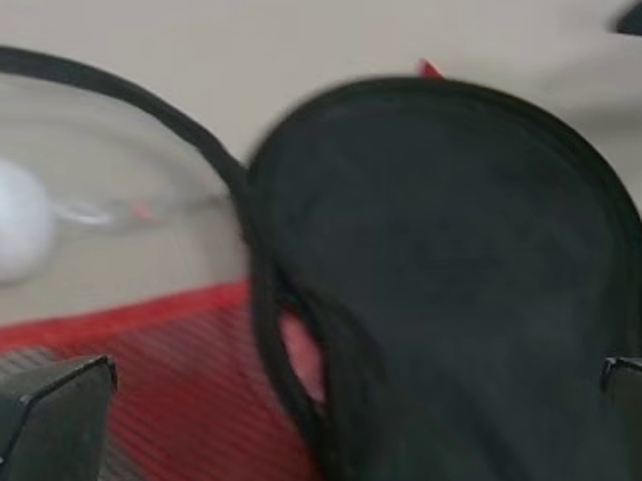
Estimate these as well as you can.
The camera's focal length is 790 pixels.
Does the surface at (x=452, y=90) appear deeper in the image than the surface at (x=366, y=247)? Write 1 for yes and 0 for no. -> 1
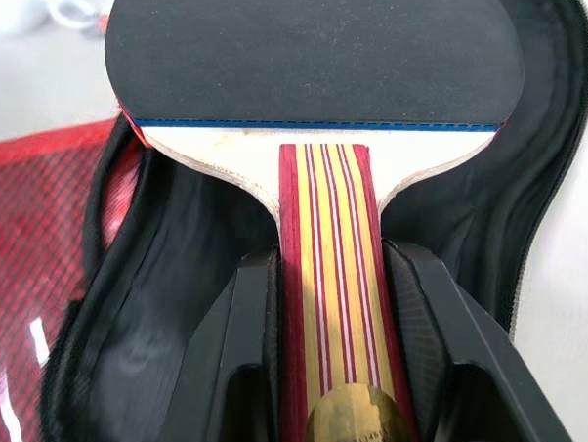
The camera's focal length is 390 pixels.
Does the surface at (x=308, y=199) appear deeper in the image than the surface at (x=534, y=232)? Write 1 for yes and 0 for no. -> 0
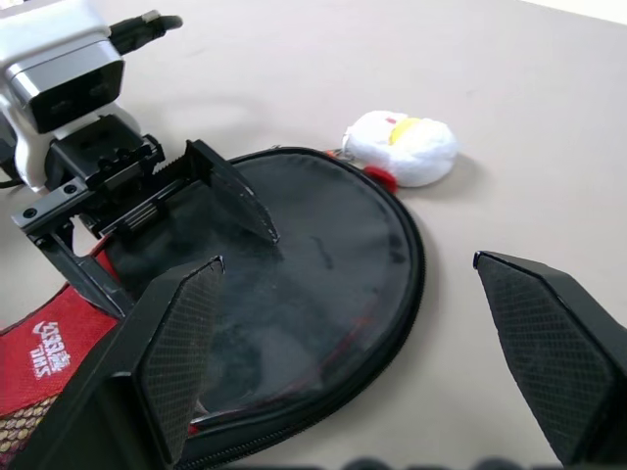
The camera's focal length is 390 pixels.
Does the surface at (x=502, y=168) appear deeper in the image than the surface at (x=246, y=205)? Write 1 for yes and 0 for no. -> 1
